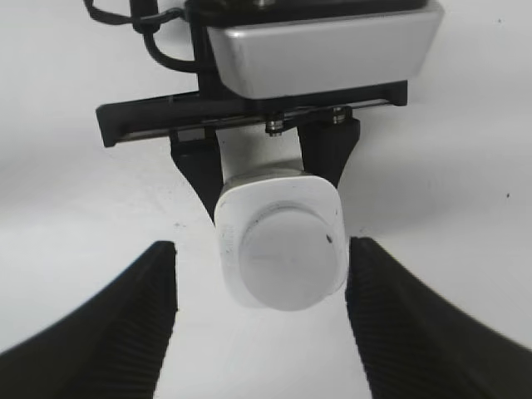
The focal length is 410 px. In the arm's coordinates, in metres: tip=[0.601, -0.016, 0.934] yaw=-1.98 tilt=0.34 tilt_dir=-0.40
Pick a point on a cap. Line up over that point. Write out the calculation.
Cap: pixel (285, 256)
Where the gripper would land: (263, 248)
Gap right in the image ≈ 0.008 m
Gap up in the image ≈ -0.003 m
Image right, in the arm's axes = (cos(yaw), sin(yaw)) = (cos(-1.98), sin(-1.98)) = (-0.398, -0.917)
Image up, in the arm's axes = (-sin(yaw), cos(yaw)) = (0.917, -0.398)
Move = gap right × image right + gap up × image up = 0.008 × (-0.398, -0.917) + (-0.003) × (0.917, -0.398) = (-0.006, -0.006) m
Target = tip + move = (0.601, -0.016) + (-0.006, -0.006) = (0.595, -0.022) m
Distance to move = √((-0.006)² + (-0.006)²) = 0.008 m
Already lined up (within 0.02 m)? 0.008 < 0.02, so yes
